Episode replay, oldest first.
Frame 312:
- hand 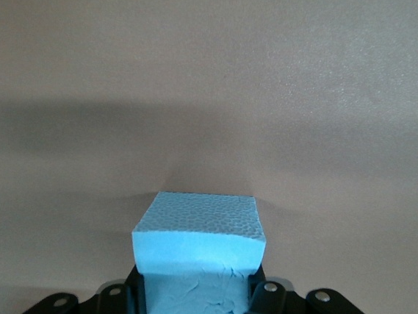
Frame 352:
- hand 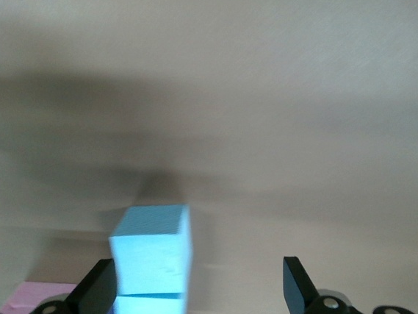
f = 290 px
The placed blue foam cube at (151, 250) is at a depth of 244 mm.
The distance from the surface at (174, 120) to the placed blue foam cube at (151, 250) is 118 mm.
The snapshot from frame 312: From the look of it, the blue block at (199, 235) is 117 mm from the camera.
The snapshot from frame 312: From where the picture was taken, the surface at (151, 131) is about 172 mm away.
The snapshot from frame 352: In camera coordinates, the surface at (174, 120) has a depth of 268 mm.
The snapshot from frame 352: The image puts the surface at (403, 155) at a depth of 272 mm.
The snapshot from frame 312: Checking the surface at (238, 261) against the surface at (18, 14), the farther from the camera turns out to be the surface at (18, 14).
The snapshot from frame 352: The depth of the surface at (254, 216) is 297 mm.
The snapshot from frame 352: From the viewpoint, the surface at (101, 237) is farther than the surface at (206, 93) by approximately 48 mm.
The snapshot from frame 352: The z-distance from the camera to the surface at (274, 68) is 253 mm.
